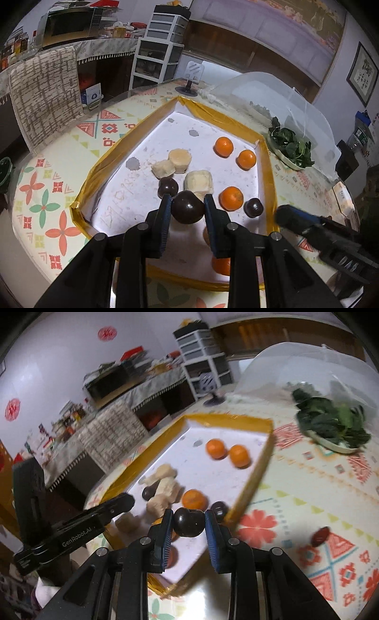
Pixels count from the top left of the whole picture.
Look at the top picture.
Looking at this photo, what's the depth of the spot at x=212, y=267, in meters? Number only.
0.134
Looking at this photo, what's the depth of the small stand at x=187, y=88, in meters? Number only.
0.480
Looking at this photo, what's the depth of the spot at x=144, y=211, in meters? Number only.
0.160
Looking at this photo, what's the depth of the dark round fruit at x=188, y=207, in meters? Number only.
0.118
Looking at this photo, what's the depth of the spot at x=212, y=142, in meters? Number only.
0.299
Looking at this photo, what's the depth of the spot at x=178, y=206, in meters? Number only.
0.121
